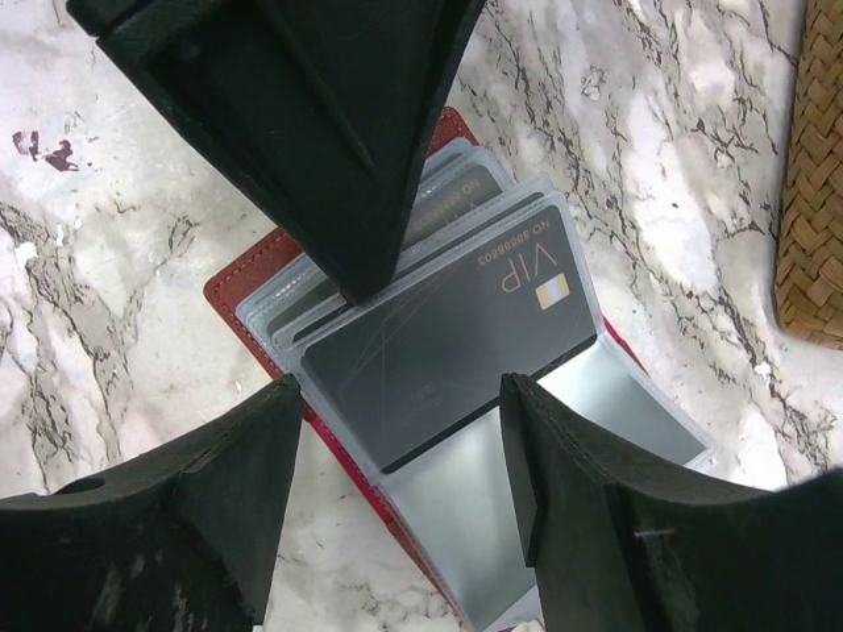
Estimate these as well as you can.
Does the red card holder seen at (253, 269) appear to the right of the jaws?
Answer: nope
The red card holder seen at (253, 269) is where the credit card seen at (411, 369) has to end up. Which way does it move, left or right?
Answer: left
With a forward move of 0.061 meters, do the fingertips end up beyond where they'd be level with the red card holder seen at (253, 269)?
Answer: yep
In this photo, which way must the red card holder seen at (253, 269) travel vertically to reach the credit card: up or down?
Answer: down
